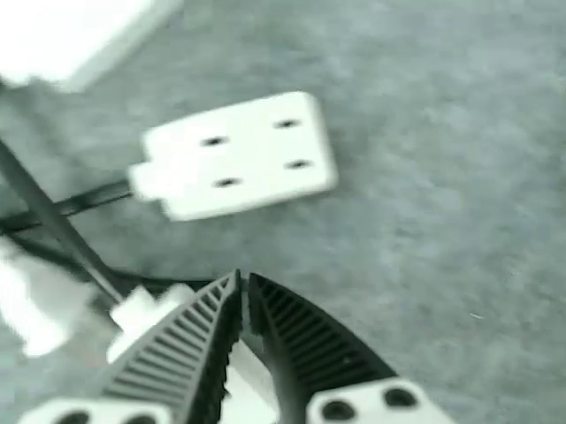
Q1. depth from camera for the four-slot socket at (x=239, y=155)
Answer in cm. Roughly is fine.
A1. 11 cm

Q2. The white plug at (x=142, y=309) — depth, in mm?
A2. 125 mm

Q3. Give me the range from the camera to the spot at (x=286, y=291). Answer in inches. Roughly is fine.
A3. 4 in

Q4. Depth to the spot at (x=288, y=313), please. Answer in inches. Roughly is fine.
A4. 4 in

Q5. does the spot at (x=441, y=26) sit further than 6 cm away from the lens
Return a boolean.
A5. true

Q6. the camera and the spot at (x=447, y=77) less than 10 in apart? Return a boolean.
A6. true

